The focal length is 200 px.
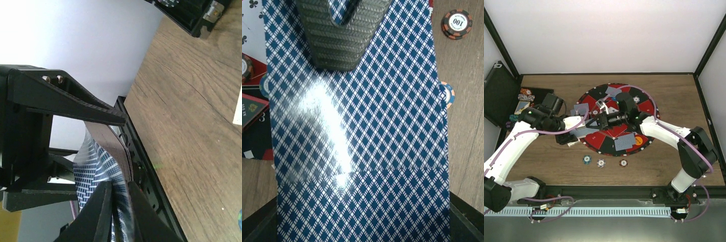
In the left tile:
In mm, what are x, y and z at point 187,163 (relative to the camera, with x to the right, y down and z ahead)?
(115, 74, 343)

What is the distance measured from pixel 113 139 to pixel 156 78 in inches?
15.64

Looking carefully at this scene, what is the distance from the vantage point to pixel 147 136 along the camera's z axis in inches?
18.66

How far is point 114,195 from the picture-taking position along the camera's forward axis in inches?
3.36

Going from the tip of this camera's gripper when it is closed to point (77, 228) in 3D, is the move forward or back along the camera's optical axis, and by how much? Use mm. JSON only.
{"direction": "back", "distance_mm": 42}

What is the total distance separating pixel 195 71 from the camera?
1.187 ft

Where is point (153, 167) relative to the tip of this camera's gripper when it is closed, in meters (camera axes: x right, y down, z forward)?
(0.073, 0.067, 0.335)

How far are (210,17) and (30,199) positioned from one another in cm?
35.7

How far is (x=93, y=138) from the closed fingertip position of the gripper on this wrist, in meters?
0.031

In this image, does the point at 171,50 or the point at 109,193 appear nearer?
the point at 109,193

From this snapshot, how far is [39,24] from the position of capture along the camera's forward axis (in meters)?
0.488

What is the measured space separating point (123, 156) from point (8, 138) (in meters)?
0.084

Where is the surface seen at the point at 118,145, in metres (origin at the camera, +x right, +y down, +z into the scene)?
(-0.001, 0.013, 0.106)

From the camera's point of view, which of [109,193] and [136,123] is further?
[136,123]

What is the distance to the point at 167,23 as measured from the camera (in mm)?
471

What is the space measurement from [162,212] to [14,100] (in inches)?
13.84

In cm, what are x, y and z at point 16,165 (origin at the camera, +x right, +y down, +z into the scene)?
(-8.1, 3.4, 14.9)

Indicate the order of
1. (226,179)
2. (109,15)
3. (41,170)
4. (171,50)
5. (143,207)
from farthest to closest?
(109,15)
(171,50)
(226,179)
(41,170)
(143,207)

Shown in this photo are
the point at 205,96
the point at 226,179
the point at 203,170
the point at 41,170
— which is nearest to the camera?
the point at 41,170

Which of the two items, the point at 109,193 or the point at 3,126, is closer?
the point at 109,193

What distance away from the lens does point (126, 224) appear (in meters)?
0.073

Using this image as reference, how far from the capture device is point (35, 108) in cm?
12.7

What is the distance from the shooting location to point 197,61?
36.3cm

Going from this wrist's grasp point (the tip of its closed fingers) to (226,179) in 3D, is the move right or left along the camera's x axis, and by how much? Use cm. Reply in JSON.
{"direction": "right", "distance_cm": 14.7}

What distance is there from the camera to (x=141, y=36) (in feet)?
1.885

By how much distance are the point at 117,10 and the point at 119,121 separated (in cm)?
47.7

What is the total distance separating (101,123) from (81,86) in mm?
47
